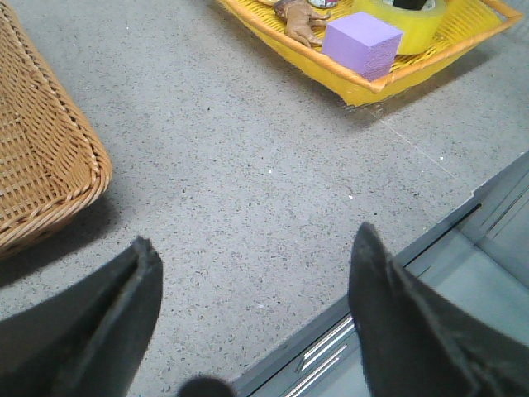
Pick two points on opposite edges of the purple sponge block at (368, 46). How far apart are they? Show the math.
Real size ≈ 8.3 cm
Edges: (327, 26), (393, 59)
Size in the image = √((393 − 327)² + (59 − 26)²) = 74 px
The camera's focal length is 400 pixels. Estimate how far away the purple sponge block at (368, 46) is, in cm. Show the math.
Depth = focal length × real size ÷ size in the image = 400 × 8.3 ÷ 74 = 44.9 cm
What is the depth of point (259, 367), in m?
0.288
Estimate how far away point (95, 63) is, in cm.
48.2
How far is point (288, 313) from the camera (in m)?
0.304
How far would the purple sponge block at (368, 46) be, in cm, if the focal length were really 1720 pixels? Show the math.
Depth = focal length × real size ÷ size in the image = 1720 × 8.3 ÷ 74 = 192.9 cm
